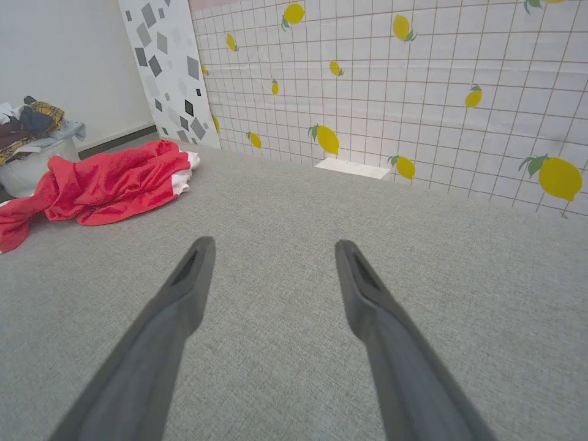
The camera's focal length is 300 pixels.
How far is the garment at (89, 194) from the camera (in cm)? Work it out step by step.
True span ≈ 8.2 cm
Endpoints: (81, 161), (98, 225)
Span in the image = √((98 − 81)² + (225 − 161)²) = 66 px
Distance from the camera = focal length × true span ÷ span in the image = 300 × 8.2 ÷ 66 = 37.3 cm
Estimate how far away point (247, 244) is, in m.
0.301
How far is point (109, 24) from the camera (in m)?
1.572
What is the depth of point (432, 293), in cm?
22.3
